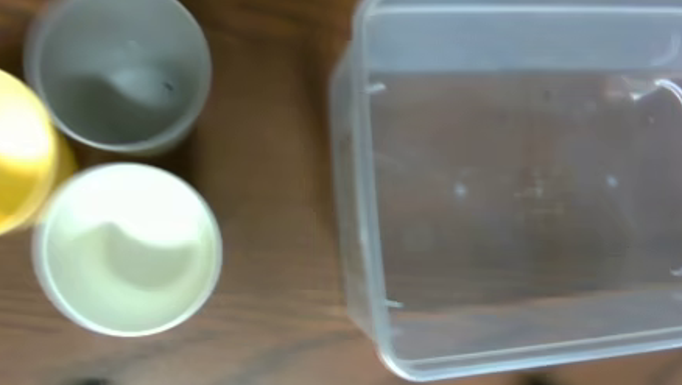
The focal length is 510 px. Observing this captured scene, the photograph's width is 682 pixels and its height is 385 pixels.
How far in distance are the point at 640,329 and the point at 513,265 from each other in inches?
3.56

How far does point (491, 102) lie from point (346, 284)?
16.5 centimetres

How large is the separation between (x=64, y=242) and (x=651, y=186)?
0.40 metres

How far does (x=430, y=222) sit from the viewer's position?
0.34 metres

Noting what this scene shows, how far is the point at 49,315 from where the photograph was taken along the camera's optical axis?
0.909 feet

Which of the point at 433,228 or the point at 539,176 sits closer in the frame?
the point at 433,228

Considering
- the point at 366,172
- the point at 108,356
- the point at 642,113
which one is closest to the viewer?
the point at 366,172

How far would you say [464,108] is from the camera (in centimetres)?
35.8

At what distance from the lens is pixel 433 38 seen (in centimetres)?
29.4

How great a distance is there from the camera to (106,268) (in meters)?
0.28

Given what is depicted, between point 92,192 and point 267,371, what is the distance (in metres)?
0.15

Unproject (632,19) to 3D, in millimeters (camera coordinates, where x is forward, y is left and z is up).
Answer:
(301, -163, 96)

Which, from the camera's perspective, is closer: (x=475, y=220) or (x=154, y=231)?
(x=154, y=231)

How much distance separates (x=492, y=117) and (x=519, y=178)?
0.05 m

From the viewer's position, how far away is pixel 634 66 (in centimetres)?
38.7

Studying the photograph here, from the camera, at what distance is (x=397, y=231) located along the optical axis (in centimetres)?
33.7

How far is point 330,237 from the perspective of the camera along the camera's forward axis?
1.068ft

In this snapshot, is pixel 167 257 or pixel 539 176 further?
pixel 539 176

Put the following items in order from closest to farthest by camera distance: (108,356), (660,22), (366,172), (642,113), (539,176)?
1. (366,172)
2. (108,356)
3. (660,22)
4. (539,176)
5. (642,113)

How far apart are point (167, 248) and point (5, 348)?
10.7 centimetres

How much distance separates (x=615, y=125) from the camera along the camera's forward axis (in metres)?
0.39

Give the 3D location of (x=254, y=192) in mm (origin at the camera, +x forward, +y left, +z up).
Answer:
(315, 54, 0)

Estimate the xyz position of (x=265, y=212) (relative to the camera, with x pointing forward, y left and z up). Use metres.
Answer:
(0.316, 0.048, -0.013)
